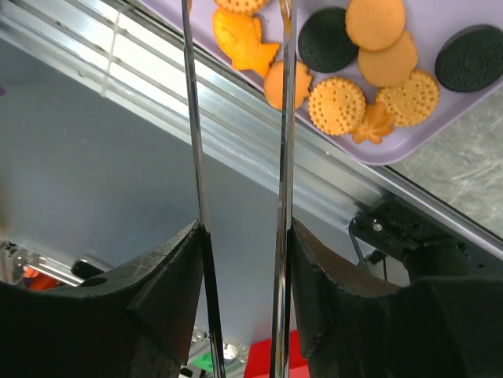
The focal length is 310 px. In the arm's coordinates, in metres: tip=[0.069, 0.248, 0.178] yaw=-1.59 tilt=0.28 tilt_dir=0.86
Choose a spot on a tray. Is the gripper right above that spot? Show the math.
Tray: at (434, 20)
Spot straight below the gripper: (294, 90)
Gap right in the image ≈ 0.096 m
Gap up in the image ≈ 0.061 m
Image right, in the arm's axes = (cos(yaw), sin(yaw)) = (cos(-1.59), sin(-1.59)) = (-0.019, -1.000)
Image up, in the arm's axes = (-sin(yaw), cos(yaw)) = (1.000, -0.019)
Move = gap right × image right + gap up × image up = 0.096 × (-0.019, -1.000) + 0.061 × (1.000, -0.019) = (0.059, -0.097) m
Goal = tip + move = (0.069, 0.248) + (0.059, -0.097) = (0.128, 0.151) m
Length of the move = √(0.059² + (-0.097)²) = 0.114 m
Lined up (within 0.02 m)? 0.114 ≥ 0.02, so no
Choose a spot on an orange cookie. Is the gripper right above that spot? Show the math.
Orange cookie: at (388, 67)
Spot straight below the gripper: (294, 90)
Gap right in the image ≈ 0.070 m
Gap up in the image ≈ 0.032 m
Image right, in the arm's axes = (cos(yaw), sin(yaw)) = (cos(-1.59), sin(-1.59)) = (-0.019, -1.000)
Image up, in the arm's axes = (-sin(yaw), cos(yaw)) = (1.000, -0.019)
Move = gap right × image right + gap up × image up = 0.070 × (-0.019, -1.000) + 0.032 × (1.000, -0.019) = (0.031, -0.071) m
Goal = tip + move = (0.069, 0.248) + (0.031, -0.071) = (0.100, 0.177) m
Length of the move = √(0.031² + (-0.071)²) = 0.077 m
Lined up (within 0.02 m)? 0.077 ≥ 0.02, so no
